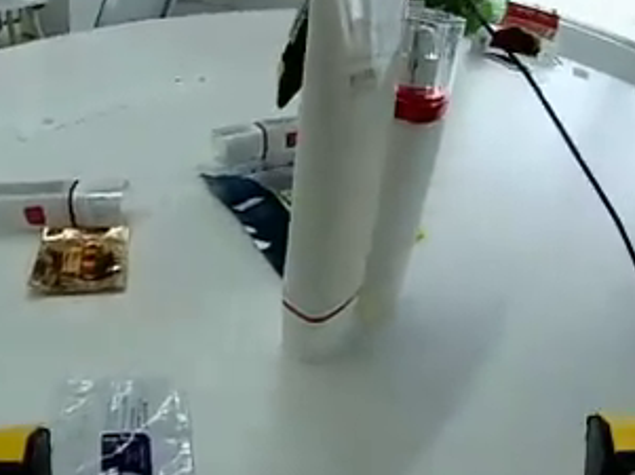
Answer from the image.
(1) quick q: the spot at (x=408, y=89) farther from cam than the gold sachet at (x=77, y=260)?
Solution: no
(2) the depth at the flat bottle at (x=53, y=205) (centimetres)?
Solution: 26.9 cm
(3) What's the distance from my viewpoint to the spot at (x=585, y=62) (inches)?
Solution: 72.7 in
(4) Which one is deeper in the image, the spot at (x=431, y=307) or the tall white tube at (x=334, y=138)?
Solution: the spot at (x=431, y=307)
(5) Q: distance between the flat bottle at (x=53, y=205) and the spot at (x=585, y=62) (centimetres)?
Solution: 237.1 cm
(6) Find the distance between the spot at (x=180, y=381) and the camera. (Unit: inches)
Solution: 8.0 in
